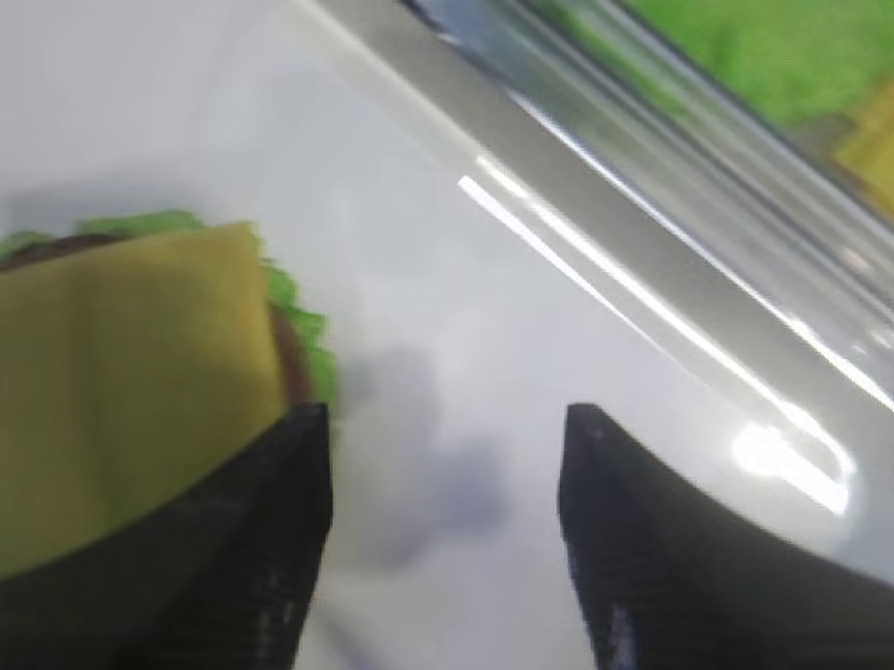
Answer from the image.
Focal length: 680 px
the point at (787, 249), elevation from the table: 0.032 m
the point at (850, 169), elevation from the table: 0.033 m
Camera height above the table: 0.191 m
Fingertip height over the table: 0.067 m
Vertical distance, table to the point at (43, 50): 0.000 m
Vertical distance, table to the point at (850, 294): 0.031 m
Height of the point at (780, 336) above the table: 0.021 m
